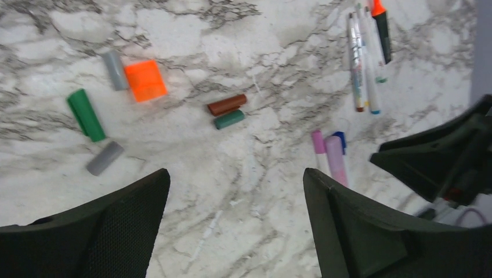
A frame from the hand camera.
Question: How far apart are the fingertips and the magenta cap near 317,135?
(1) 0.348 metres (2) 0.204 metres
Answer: 2

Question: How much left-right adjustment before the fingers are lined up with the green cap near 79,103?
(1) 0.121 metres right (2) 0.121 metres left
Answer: 2

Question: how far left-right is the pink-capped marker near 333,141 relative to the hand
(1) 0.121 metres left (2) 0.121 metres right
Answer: 2

